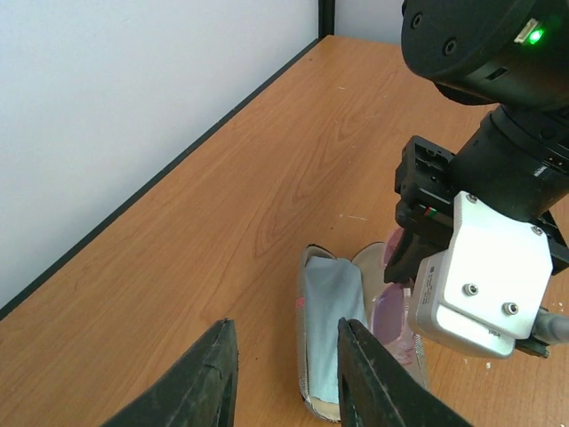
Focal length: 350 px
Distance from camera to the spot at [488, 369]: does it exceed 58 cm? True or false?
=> false
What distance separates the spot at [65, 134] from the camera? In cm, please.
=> It's about 40.0 cm away.
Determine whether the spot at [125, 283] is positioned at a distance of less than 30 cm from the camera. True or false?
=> false
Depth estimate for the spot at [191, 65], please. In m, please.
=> About 0.527 m from the camera.
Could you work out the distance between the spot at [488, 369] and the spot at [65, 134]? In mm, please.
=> Straight line: 498 mm.
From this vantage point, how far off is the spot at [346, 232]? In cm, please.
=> It's 41.3 cm away.
